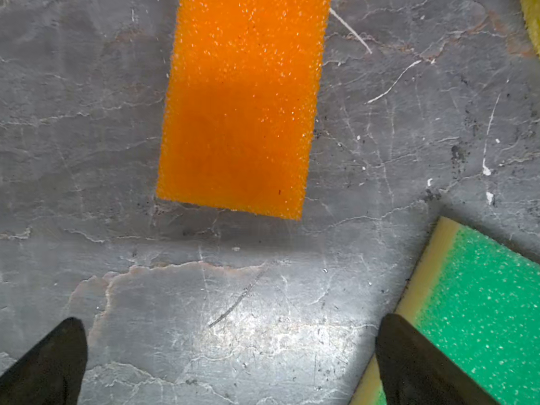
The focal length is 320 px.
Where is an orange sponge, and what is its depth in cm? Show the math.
Position in the image: (245, 75)
Opposite edges: (170, 68), (319, 87)
Apparent size = sqrt((319 - 170)^2 + (87 - 68)^2) = 150 px
Physical size: about 6.8 cm
Distance from the camera = focal length * physical size / apparent size = 320 * 6.8 / 150 = 14.5 cm
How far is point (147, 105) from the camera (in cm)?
16.9
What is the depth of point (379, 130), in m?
0.164
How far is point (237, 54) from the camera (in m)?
0.147
